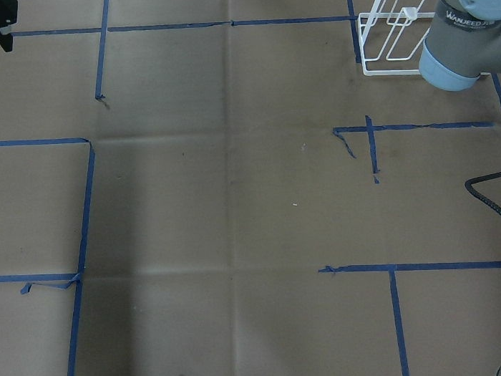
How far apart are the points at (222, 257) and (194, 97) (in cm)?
29.7
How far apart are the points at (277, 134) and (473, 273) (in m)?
0.38
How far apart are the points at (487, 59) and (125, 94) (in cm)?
60.0
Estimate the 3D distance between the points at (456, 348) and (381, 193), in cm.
25.0
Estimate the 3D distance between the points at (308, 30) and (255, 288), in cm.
49.4
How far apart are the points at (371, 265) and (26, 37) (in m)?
0.77
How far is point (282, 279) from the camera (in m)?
0.78
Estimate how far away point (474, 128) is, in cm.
86.5
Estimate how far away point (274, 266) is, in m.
0.78
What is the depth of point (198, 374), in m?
0.73
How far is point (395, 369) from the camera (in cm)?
71.8
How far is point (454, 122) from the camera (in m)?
0.87
